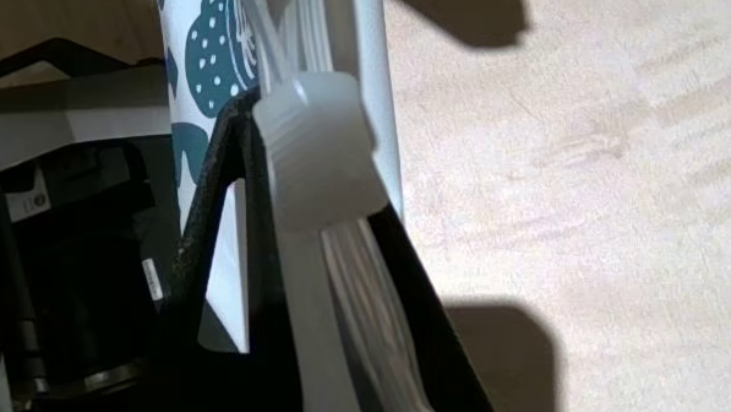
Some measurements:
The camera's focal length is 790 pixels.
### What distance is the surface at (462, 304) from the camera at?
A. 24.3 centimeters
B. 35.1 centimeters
A

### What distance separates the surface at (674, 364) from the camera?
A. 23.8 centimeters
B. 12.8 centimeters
A

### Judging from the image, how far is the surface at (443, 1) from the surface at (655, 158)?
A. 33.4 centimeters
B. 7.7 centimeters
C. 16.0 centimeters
B

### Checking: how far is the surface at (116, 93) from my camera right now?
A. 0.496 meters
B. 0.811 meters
B

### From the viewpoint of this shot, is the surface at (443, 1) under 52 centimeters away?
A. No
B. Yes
B

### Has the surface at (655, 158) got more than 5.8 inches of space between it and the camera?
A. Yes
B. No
A

